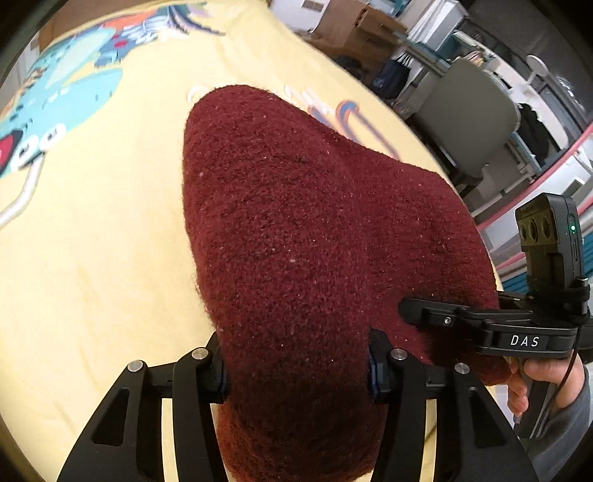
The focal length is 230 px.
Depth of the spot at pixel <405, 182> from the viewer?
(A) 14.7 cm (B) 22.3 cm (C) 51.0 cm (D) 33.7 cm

A

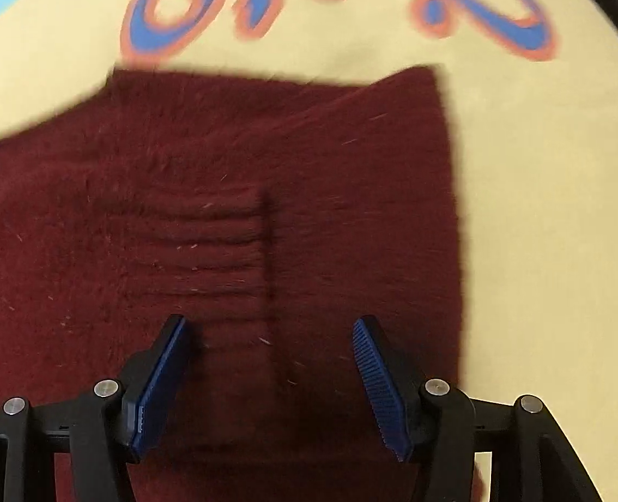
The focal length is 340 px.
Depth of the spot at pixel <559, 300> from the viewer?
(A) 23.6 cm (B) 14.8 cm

B

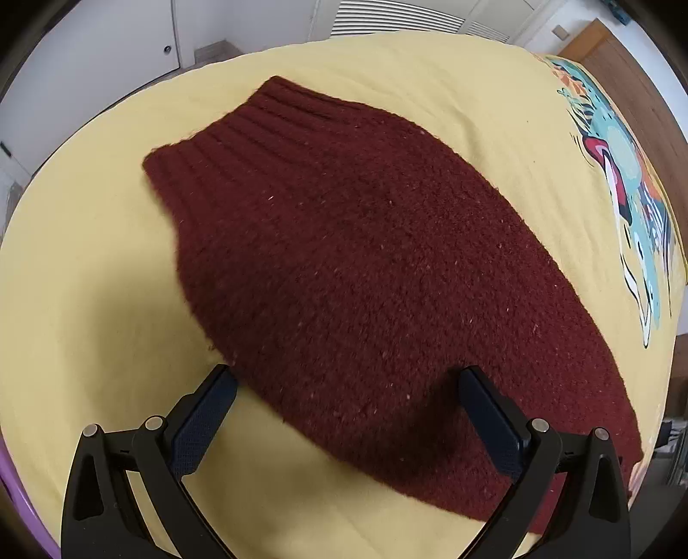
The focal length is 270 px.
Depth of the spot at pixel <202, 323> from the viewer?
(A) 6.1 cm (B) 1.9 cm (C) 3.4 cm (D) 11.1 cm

D

